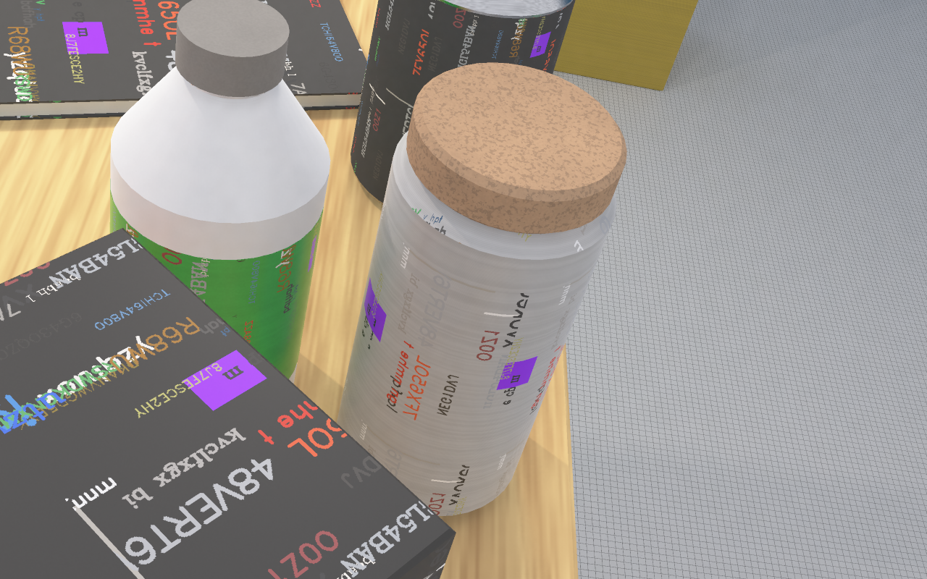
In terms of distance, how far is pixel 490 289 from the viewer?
12.62 inches

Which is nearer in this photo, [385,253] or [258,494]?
[258,494]

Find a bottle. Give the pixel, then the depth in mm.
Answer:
(227,174), 331 mm

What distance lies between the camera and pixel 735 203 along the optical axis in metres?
2.140

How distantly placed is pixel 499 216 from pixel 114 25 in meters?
0.305

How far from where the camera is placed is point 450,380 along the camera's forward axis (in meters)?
0.347

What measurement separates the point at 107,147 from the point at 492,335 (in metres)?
0.236

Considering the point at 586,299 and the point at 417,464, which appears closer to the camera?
the point at 417,464

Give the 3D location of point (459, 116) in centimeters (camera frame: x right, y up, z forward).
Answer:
(-0.1, 4.6, 31.8)

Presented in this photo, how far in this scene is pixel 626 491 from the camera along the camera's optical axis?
1.625 m

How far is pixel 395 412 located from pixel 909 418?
1.643 metres

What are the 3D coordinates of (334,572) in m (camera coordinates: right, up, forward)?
(-0.017, -0.036, 0.154)

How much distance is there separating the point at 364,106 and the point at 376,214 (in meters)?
0.045

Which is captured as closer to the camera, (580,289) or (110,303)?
(110,303)

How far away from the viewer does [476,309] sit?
326 mm

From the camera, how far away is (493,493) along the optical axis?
1.308 feet

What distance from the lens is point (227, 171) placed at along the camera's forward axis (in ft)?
1.087

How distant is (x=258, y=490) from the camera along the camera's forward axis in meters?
0.160
